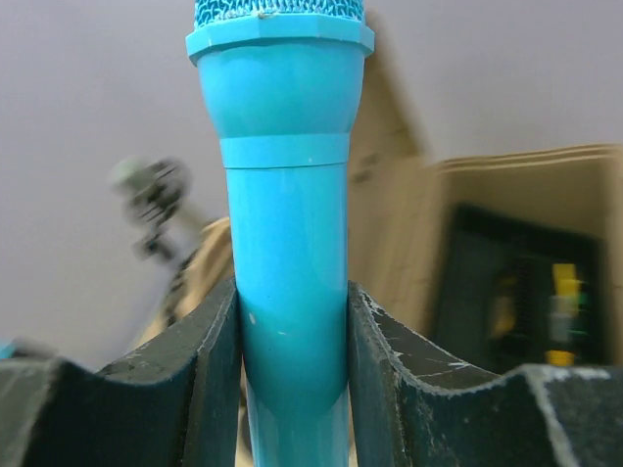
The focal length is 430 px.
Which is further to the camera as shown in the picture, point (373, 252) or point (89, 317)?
point (89, 317)

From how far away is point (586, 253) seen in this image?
592mm

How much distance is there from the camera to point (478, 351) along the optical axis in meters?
0.526

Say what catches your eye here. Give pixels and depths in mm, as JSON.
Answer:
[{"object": "blue microphone", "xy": [288, 194], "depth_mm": 104}]

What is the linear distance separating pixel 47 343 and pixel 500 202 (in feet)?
2.704

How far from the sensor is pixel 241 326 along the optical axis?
0.360 feet

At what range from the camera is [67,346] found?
31.72 inches

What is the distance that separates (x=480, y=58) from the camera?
2.018 ft

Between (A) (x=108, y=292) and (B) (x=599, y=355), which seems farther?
(A) (x=108, y=292)

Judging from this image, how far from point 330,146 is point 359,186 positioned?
393mm

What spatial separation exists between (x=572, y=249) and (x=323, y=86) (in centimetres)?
62.5

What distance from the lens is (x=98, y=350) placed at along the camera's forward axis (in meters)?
0.864

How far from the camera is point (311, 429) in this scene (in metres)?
0.119

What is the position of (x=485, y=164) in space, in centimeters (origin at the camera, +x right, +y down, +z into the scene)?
(24.4, -9.6, 60.5)

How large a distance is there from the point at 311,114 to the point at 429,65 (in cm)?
61.5

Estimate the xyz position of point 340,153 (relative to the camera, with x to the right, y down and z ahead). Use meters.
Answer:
(0.007, -0.020, 0.109)

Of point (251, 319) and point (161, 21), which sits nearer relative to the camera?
point (251, 319)

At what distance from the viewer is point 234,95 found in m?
0.098
